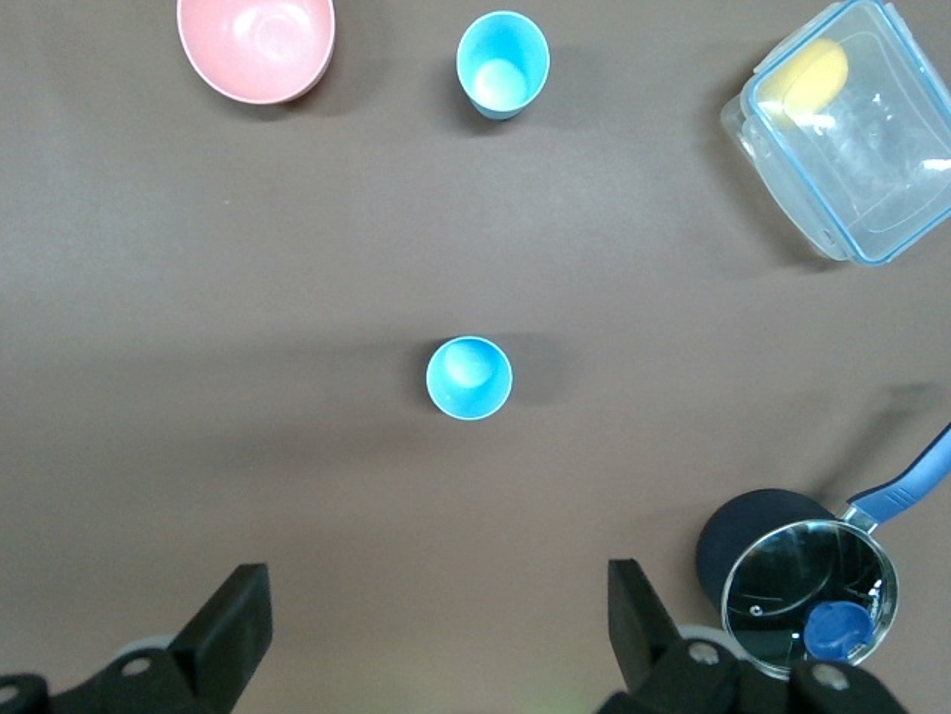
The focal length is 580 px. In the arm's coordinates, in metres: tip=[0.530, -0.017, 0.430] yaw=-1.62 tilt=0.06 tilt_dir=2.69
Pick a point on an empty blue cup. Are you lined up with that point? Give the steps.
Empty blue cup: pixel (471, 378)
Spot straight below the gripper: (474, 345)
Offset right in the image ~ -0.003 m
Offset up in the image ~ -0.035 m
Image right, in the arm's axes = (cos(yaw), sin(yaw)) = (cos(-1.62), sin(-1.62)) = (-0.049, -0.999)
Image up, in the arm's axes = (-sin(yaw), cos(yaw)) = (0.999, -0.049)
Move = offset right * image right + offset up * image up = -0.003 * (-0.049, -0.999) + (-0.035) * (0.999, -0.049) = (-0.035, 0.005) m
Goal = tip + move = (0.530, -0.017) + (-0.035, 0.005) = (0.495, -0.012) m
Length of the move = sqrt((-0.035)**2 + 0.005**2) = 0.035 m
Lined up (within 0.02 m)? 0.035 >= 0.02, so no
